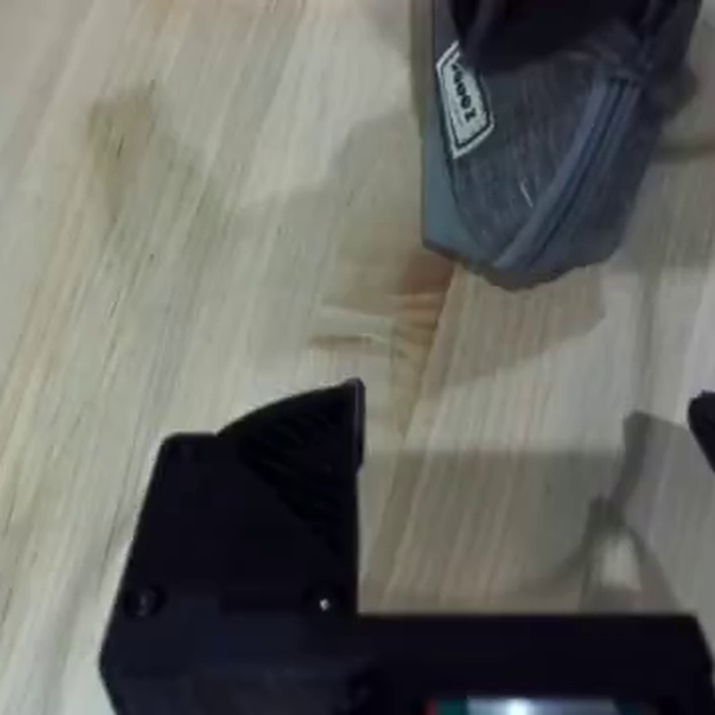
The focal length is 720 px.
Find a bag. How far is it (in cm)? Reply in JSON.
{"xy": [531, 167], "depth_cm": 22.3}
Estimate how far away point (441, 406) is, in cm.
27.3
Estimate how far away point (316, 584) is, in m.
0.126
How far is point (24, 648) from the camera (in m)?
0.265
